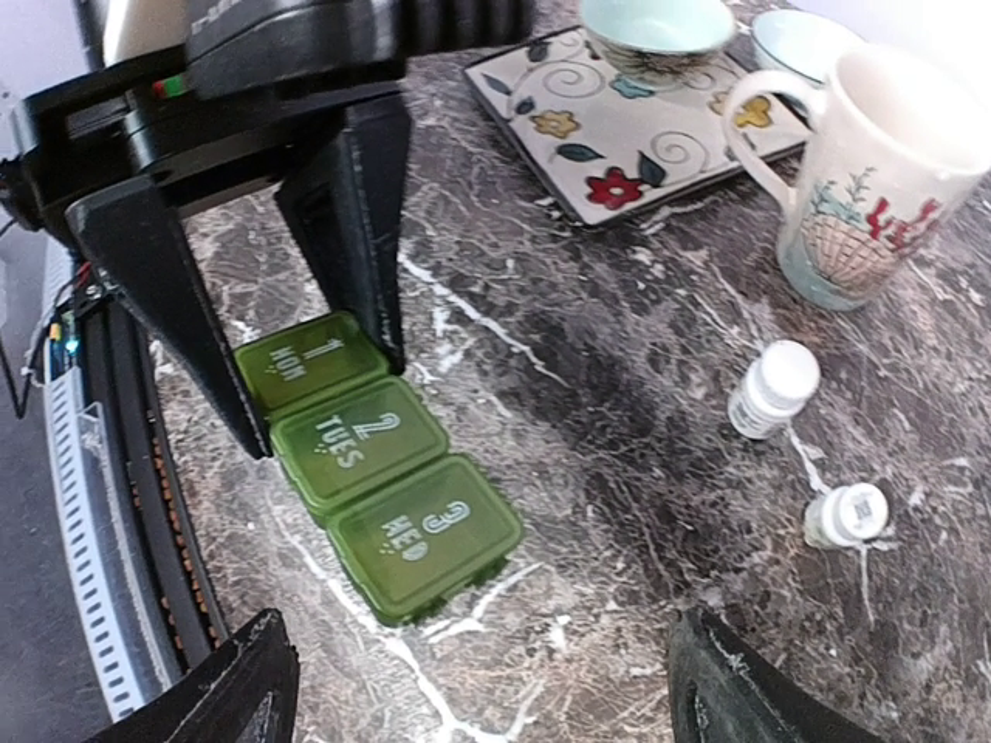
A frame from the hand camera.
A curtain drawn sideways across the camera's view hides the flowered tile at (613,146) sooner than the white patterned mug at (858,186). Was it drawn from the left or right?
(A) right (B) left
Answer:
B
In a horizontally flipped copy of this photo, is the flowered tile at (613,146) to the right or left of the white patterned mug at (858,186)?
(A) left (B) right
Answer:
B
In a depth visualization where nearer surfaces are drawn brighter, which would appear darker, the white patterned mug at (858,186) or the flowered tile at (613,146)?
(A) the flowered tile (B) the white patterned mug
Answer:
A
If the two objects were actually the same size, which would look smaller in the image, the white patterned mug at (858,186) or the flowered tile at (613,146)?
(A) the flowered tile (B) the white patterned mug
Answer:
A
